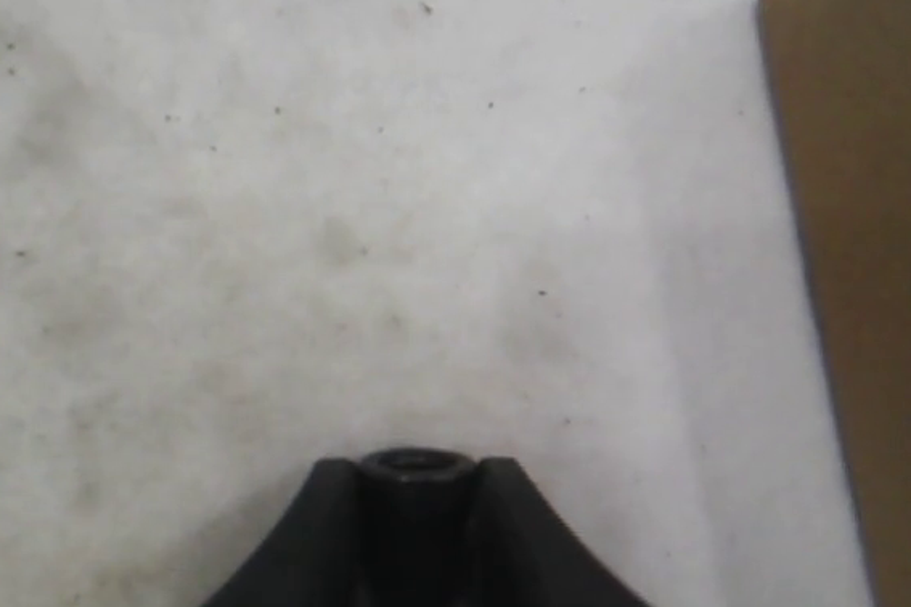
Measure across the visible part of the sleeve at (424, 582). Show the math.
Real span ≈ 1.4 cm
Edge pixels: (363, 582), (469, 582)
Span in pixels = 469 - 363 = 106 px
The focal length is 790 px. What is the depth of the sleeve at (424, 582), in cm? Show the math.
Distance from the camera = focal length × real span / span in pixels = 790 × 1.4 / 106 = 10.4 cm
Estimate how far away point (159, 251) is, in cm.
11.3
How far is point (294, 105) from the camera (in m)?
0.117
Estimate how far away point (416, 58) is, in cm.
12.1
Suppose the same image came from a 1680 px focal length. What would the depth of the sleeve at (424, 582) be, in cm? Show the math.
Distance from the camera = focal length × real span / span in pixels = 1680 × 1.4 / 106 = 22.2 cm
